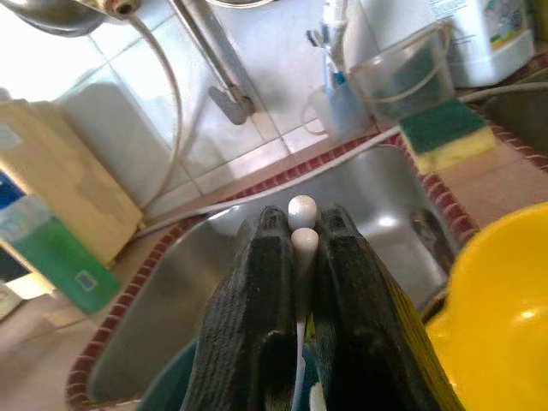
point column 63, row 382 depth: 364 millimeters
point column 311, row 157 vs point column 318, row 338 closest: point column 318, row 338
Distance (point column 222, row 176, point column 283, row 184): 163 millimeters
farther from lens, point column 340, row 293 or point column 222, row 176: point column 222, row 176
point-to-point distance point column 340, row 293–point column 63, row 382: 421 millimeters
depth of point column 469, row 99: 413 millimeters
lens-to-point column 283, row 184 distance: 525 millimeters
